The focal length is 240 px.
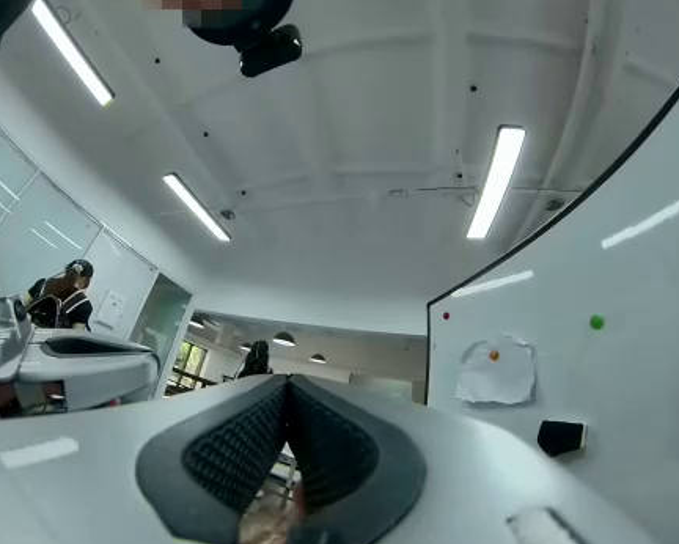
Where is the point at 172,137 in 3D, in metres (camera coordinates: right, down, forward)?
(-2.142, -1.793, 2.338)

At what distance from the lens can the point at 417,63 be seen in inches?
68.63

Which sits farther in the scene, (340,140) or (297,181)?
(297,181)

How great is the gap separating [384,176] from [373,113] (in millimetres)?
854

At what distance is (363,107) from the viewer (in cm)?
222.1

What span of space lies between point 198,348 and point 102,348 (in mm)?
6423

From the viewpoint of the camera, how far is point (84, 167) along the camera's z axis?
1.85 meters

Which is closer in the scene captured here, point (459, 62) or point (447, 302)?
point (447, 302)

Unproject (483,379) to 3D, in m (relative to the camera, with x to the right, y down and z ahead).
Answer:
(0.474, 0.345, 0.709)

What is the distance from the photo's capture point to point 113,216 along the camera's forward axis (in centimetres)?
233.5

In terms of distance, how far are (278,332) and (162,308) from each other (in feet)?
8.97

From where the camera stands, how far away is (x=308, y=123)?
2416mm

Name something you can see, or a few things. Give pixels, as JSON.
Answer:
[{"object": "green magnet", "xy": [596, 321]}]

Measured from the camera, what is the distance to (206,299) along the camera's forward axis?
394.6 cm

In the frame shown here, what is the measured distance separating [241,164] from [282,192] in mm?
737

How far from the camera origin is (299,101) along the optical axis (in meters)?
2.18

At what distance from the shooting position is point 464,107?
6.573 feet

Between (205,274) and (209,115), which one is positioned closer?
(209,115)
